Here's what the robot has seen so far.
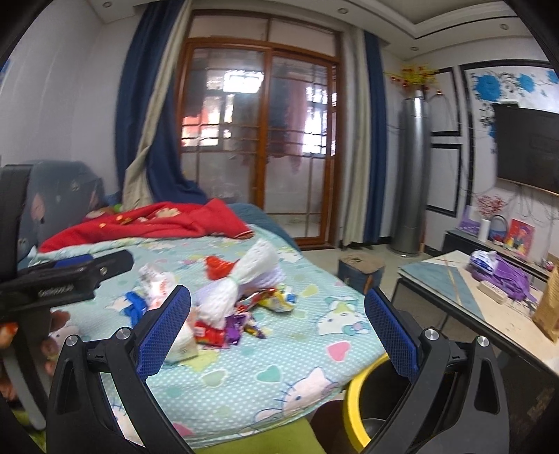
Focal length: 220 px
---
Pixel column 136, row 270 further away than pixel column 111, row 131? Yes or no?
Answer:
no
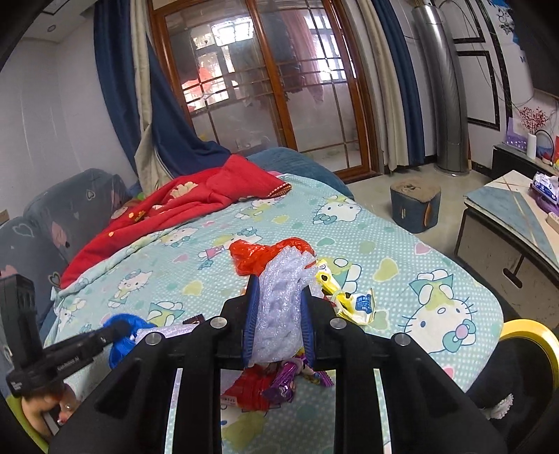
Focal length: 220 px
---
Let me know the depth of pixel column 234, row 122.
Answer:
The depth is 1.61 m.
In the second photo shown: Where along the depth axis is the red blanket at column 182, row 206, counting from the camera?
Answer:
That's 0.54 m.
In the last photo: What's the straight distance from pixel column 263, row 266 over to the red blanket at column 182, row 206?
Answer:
About 0.38 m.
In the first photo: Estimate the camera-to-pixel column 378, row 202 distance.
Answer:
Roughly 2.08 m from the viewpoint.
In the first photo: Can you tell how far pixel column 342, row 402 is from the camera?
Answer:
About 0.22 m.
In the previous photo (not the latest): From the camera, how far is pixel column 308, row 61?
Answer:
Its depth is about 1.82 m.
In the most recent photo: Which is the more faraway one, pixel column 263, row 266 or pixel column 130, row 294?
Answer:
Pixel column 130, row 294 sits farther back.
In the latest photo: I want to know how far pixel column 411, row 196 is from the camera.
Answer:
Estimated at 1.01 m.
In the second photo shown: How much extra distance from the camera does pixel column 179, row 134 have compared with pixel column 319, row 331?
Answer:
Roughly 1.24 m.
